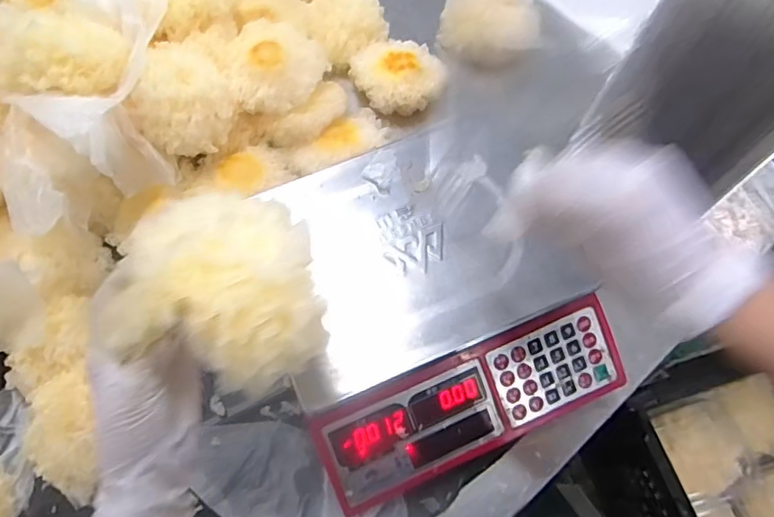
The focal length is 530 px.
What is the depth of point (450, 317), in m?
0.470
